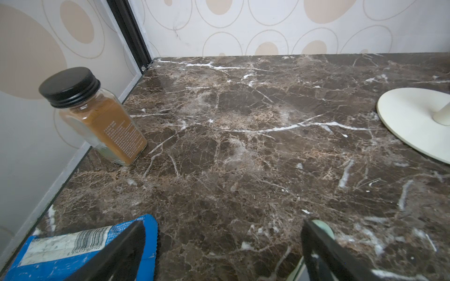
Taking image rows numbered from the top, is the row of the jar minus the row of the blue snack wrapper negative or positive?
Negative.
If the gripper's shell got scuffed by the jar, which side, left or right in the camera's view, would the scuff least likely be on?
Right.
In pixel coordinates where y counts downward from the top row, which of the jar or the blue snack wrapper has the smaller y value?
The jar.
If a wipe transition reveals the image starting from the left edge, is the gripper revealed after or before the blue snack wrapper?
After.
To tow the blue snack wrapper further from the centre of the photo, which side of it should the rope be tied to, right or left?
Left.
